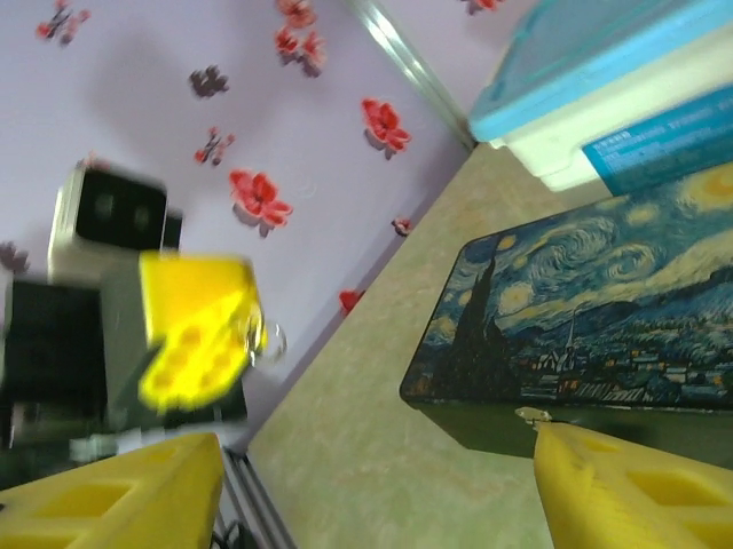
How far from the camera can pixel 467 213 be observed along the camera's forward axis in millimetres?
676

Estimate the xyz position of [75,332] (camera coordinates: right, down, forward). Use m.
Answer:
(-0.121, 0.024, 0.182)

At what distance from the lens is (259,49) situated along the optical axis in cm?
72.1

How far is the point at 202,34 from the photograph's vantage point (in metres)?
0.680

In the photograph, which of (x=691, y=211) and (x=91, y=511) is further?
(x=691, y=211)

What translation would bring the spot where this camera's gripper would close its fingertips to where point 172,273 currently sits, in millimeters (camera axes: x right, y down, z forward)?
(-71, -37, 64)

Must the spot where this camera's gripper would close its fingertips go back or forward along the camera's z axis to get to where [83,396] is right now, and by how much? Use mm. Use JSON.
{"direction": "forward", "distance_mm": 88}

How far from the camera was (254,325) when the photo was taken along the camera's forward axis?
0.171 meters

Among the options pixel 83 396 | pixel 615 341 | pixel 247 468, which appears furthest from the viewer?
pixel 247 468

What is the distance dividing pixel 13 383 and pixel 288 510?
1.337ft

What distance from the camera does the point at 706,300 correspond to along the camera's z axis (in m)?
0.231

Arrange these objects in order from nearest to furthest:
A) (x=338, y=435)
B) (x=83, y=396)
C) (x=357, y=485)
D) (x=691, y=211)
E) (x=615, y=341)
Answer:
(x=83, y=396) < (x=615, y=341) < (x=691, y=211) < (x=357, y=485) < (x=338, y=435)

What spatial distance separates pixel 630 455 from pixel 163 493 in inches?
3.03

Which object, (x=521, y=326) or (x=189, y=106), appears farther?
(x=189, y=106)

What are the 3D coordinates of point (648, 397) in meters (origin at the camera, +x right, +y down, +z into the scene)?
(0.138, 0.061, 0.219)

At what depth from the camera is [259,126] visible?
2.393 feet

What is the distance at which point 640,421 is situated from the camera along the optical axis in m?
0.223

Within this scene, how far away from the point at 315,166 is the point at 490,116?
469 mm

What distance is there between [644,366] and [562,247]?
0.415 feet

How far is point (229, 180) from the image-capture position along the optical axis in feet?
2.337

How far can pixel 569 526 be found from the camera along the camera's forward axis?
0.259ft

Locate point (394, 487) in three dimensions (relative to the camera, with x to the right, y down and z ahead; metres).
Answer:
(0.023, 0.198, 0.412)

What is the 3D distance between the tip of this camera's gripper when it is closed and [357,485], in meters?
0.396

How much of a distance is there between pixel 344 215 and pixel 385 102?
0.229 m

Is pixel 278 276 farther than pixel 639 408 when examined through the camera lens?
Yes

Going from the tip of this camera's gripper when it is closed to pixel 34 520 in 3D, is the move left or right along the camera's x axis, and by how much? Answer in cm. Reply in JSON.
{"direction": "left", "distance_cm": 4.8}

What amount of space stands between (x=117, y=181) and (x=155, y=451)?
175mm
